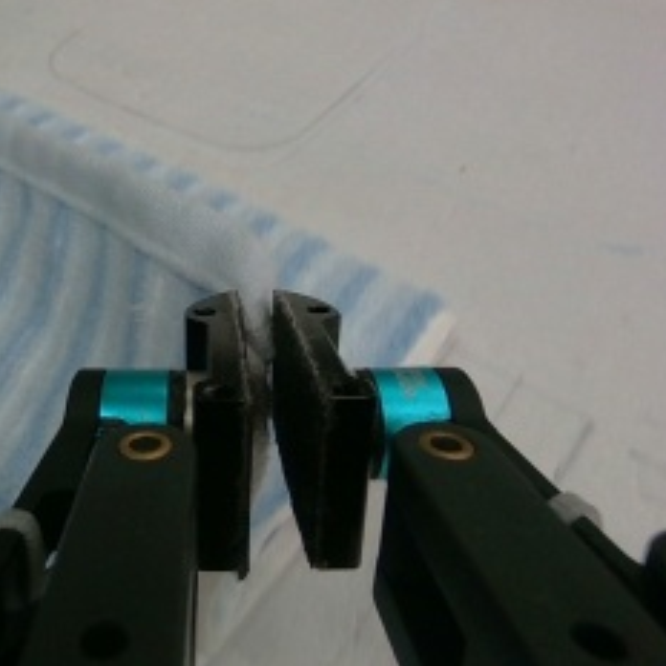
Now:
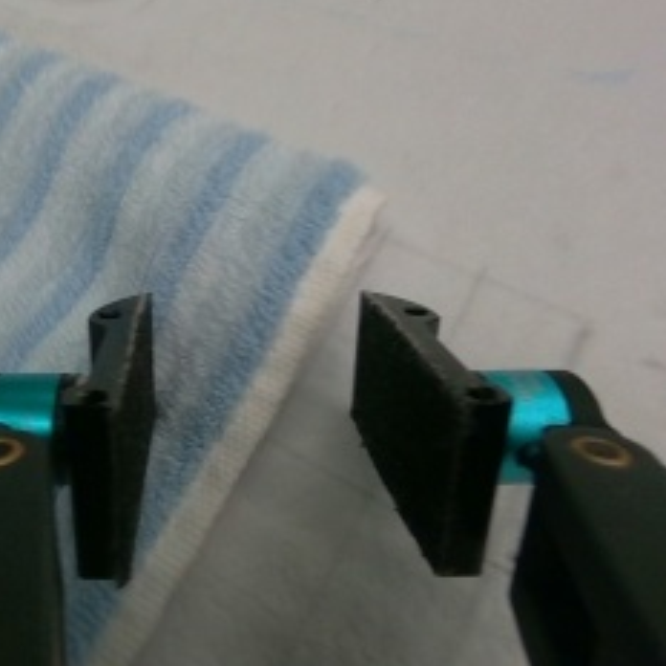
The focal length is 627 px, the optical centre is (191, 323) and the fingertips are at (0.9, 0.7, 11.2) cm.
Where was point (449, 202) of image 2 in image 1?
[501, 327]
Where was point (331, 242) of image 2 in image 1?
[420, 344]
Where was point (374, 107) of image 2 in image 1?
[453, 255]
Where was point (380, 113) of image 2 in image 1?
[457, 259]
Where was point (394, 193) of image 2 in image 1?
[463, 317]
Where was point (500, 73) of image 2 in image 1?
[547, 238]
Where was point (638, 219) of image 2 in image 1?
[636, 354]
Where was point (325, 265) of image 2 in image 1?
[416, 358]
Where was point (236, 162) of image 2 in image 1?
[360, 285]
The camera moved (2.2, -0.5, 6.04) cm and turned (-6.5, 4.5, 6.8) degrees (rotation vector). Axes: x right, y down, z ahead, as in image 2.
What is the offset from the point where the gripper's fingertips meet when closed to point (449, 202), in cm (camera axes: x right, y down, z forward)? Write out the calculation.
In image 1: (501, 327)
Lens distortion: small
Corrected for the turn = (501, 327) rotated by (6.5, -4.5, -6.8) degrees = (439, 224)
Parallax in y = 224 − 202 = 22 px
Pixels from centre = 224 − 323 = -99 px
Depth = (focal length × move down − pixels from centre × move ahead) / parallax = (627 × (-0.5) − (-99) × 6.04) / 22 = (-313.5 − (-597.96)) / 22 = 284.46 / 22 = 12.9 cm
Right of the camera = (x − centre x) × depth / focal length = (449 − 191) × 12.9 / 627 = 5.3 cm
Down from the camera = (y − centre y) × depth / focal length = (202 − 323) × 12.9 / 627 = -2.5 cm
From the fingertips = (right, down, depth) − fingertips = (5.3, -2.5, 12.9) − (0.9, 0.7, 11.2) = (4.4, -3.2, 1.7) cm
Between the fingers? no
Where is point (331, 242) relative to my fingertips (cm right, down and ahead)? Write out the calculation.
In image 1: (420, 344)
Lens distortion: small
Corrected for the turn = (420, 344) rotated by (6.5, -4.5, -6.8) degrees = (363, 249)
Parallax in x = 363 − 331 = 32 px
Pixels from centre = 363 − 191 = 172 px
Depth = (focal length × move right − pixels from centre × move ahead) / parallax = (627 × 2.2 − 172 × 6.04) / 32 = (1379.4 − 1038.88) / 32 = 340.52 / 32 = 10.6 cm
Right of the camera = (x − centre x) × depth / focal length = (331 − 191) × 10.6 / 627 = 2.4 cm
Down from the camera = (y − centre y) × depth / focal length = (242 − 323) × 10.6 / 627 = -1.4 cm
From the fingertips = (right, down, depth) − fingertips = (2.4, -1.4, 10.6) − (0.9, 0.7, 11.2) = (1.5, -2.1, -0.6) cm
Between the fingers? no
